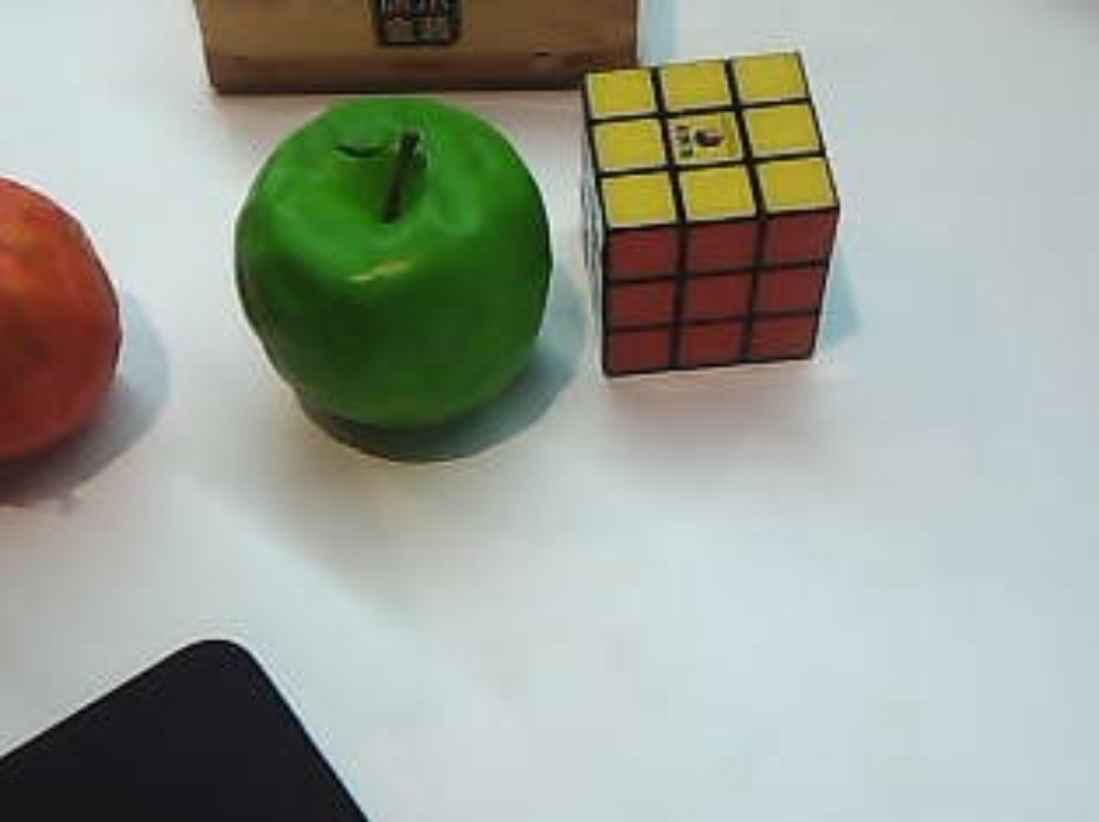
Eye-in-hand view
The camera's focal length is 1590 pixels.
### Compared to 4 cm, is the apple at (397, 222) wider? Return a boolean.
true

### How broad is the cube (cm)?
6.2 cm

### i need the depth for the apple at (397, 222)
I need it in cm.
38.0 cm

